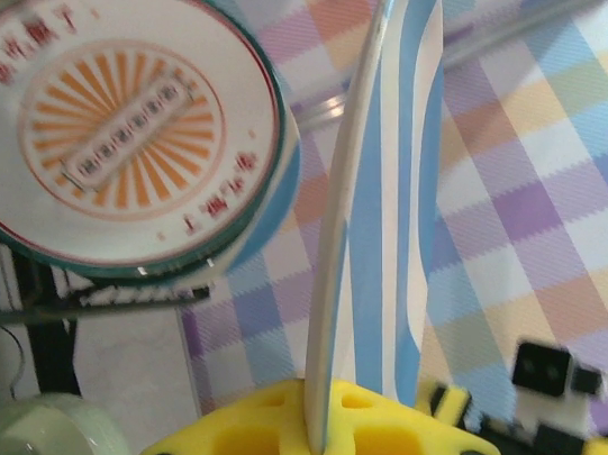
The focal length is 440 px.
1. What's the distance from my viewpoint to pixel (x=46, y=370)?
about 0.469 m
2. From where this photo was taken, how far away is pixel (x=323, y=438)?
about 0.065 m
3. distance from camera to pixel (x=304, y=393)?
about 0.075 m
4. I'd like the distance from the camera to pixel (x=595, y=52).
about 0.774 m
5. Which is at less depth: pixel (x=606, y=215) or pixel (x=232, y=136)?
pixel (x=232, y=136)
